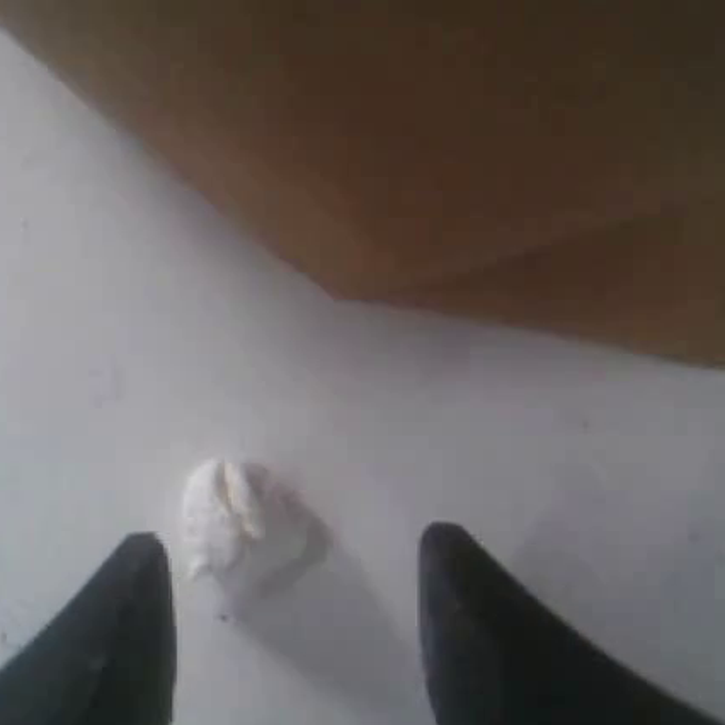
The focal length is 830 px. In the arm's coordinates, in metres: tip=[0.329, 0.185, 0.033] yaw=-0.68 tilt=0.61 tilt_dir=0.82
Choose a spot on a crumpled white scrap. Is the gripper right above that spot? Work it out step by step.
Crumpled white scrap: pixel (227, 513)
Going straight down, the gripper lands at: (311, 610)
Gap right in the picture ≈ -0.015 m
Gap up in the picture ≈ 0.016 m
Picture right, in the arm's axes = (cos(yaw), sin(yaw)) = (cos(-0.68), sin(-0.68)) = (0.778, -0.629)
Picture up, in the arm's axes = (-sin(yaw), cos(yaw)) = (0.629, 0.778)
Move = gap right * picture right + gap up * picture up = -0.015 * (0.778, -0.629) + 0.016 * (0.629, 0.778) = (-0.002, 0.022) m
Target = tip + move = (0.329, 0.185) + (-0.002, 0.022) = (0.327, 0.207) m
Distance to move = sqrt((-0.002)^2 + 0.022^2) = 0.022 m
Lined up (within 0.02 m)? 0.022 >= 0.02, so no
